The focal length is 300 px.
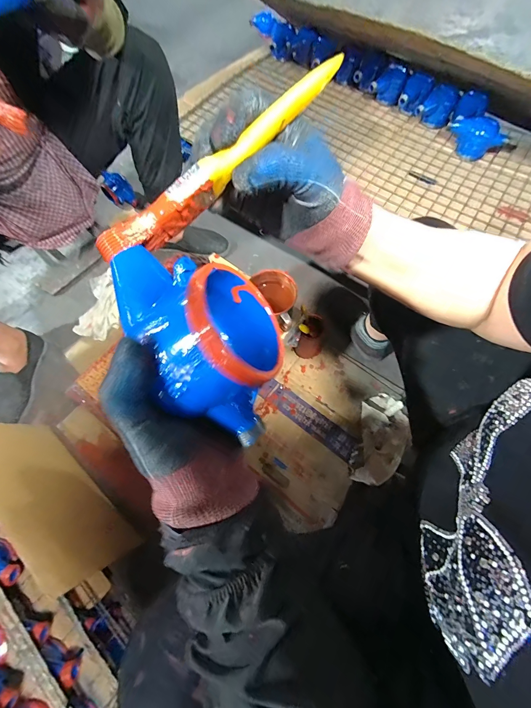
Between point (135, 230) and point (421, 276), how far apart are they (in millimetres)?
258

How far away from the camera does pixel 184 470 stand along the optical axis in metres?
0.18

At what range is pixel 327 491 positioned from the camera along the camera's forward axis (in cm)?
69.4

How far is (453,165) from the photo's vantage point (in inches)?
35.17

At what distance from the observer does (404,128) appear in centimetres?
96.8

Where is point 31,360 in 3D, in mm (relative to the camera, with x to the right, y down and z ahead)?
(-630, 19, 817)

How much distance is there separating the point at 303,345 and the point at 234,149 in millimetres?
658

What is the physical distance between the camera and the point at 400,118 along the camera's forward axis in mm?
985

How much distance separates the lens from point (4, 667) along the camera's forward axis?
14.29 inches

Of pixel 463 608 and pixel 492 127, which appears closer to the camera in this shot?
pixel 463 608

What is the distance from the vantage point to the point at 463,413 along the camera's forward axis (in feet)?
1.34

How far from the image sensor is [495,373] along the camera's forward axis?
14.67 inches

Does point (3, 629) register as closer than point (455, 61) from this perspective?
Yes

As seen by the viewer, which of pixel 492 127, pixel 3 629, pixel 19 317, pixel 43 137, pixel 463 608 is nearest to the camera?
pixel 463 608

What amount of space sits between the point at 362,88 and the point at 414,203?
1.713 feet

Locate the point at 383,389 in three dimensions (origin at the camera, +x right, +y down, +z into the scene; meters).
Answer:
(0.307, 0.091, 0.789)

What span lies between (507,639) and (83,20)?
28.76 inches

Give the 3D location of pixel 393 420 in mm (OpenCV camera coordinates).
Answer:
(316, 164, 747)

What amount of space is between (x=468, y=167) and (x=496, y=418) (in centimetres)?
98.2

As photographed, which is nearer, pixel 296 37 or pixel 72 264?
pixel 72 264

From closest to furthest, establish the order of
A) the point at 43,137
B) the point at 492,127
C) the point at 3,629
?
the point at 3,629, the point at 43,137, the point at 492,127

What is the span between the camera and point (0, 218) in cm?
66.6

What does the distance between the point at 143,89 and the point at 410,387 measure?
78.1cm
